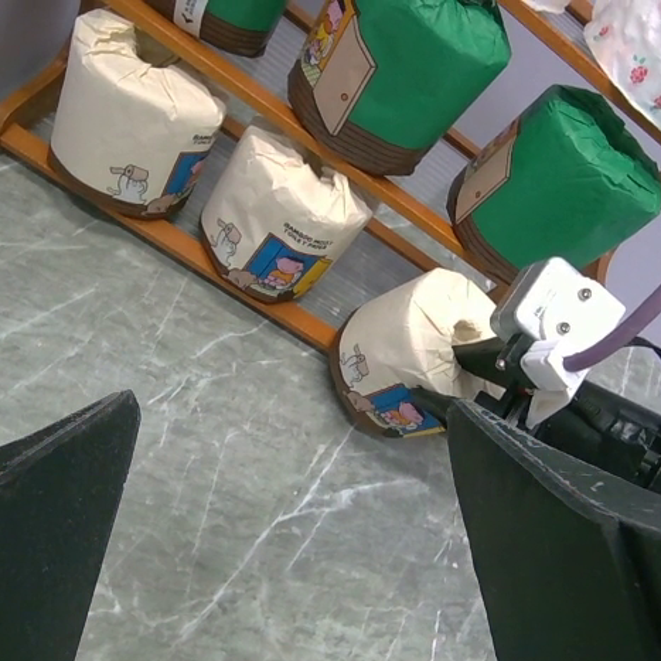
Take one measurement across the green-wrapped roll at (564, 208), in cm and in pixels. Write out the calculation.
Real span ~ 11.2 cm
Edges: (502, 133), (602, 254)
Apparent span = sqrt((602 - 502)**2 + (254 - 133)**2) = 157 px
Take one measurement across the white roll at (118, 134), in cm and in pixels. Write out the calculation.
Real span ~ 10.1 cm
Edges: (90, 187), (154, 67)
Apparent span = sqrt((154 - 90)**2 + (187 - 67)**2) = 136 px
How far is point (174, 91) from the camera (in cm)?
37.6
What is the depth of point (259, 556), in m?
0.406
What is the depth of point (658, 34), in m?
0.317
